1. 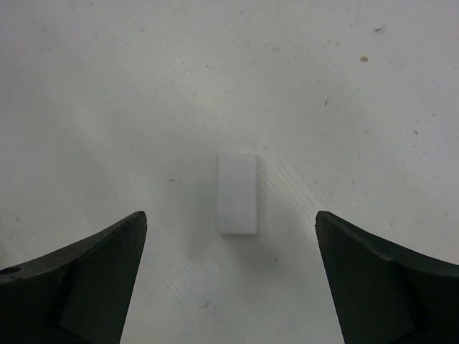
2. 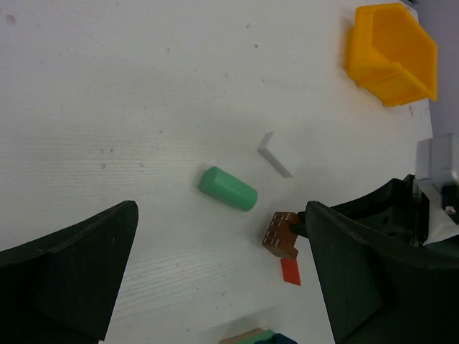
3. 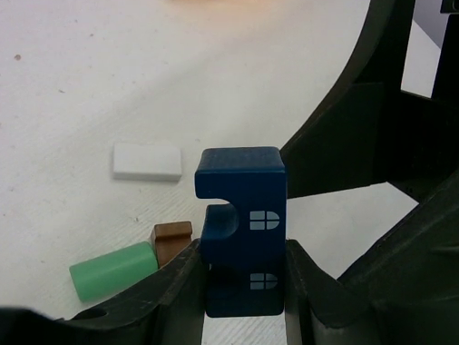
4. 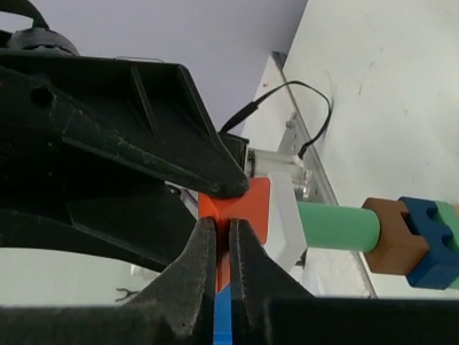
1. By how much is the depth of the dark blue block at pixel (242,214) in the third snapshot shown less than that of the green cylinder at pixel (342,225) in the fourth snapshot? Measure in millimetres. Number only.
173
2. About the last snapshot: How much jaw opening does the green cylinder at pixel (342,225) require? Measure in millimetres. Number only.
27
